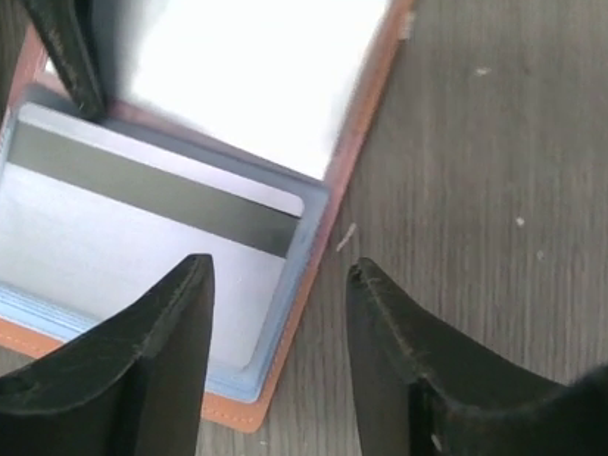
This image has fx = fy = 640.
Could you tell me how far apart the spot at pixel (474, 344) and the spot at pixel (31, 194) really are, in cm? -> It comes to 13.8 centimeters.
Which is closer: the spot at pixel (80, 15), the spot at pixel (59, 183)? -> That would be the spot at pixel (80, 15).
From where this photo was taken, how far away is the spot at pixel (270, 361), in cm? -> It's about 19.4 centimeters away.
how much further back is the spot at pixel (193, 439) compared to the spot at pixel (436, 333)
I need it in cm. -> By about 2.3 centimeters.
